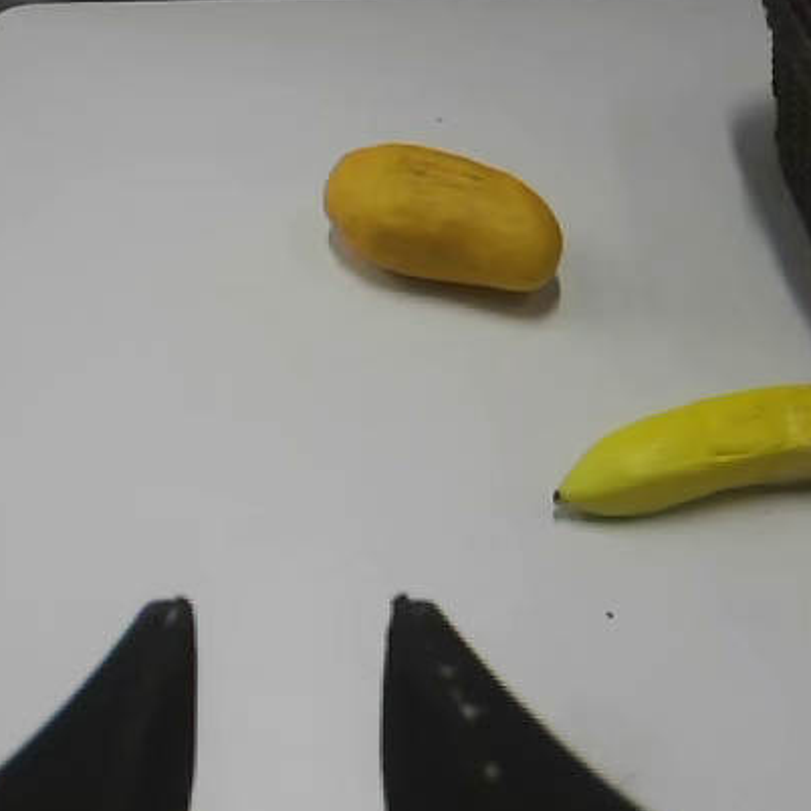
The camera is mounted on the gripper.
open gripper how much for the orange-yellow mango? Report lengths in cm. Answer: 6 cm
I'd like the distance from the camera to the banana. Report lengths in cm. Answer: 36 cm
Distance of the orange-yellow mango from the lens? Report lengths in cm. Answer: 42 cm
